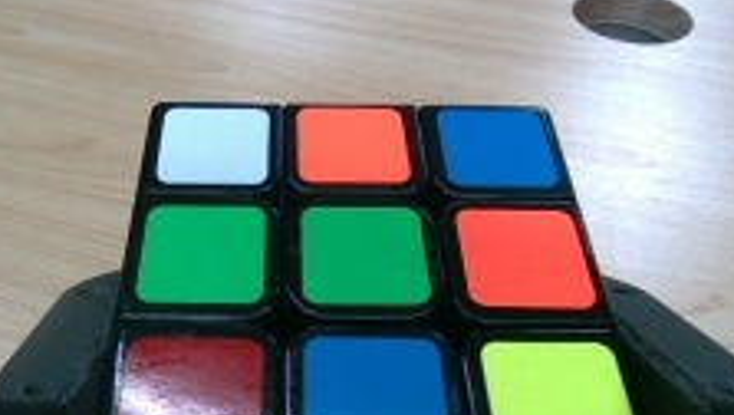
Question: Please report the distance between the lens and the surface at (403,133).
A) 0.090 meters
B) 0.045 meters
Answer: A)

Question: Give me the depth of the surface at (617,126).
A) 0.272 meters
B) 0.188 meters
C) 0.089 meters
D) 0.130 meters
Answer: A)

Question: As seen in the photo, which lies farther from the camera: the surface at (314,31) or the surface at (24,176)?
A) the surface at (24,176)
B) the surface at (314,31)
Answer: B)

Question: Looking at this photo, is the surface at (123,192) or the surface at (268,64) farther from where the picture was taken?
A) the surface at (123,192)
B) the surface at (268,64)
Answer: B)

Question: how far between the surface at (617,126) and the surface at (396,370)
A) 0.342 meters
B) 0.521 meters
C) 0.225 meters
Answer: C)

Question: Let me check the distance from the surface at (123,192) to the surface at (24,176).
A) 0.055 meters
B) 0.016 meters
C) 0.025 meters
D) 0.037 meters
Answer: D)

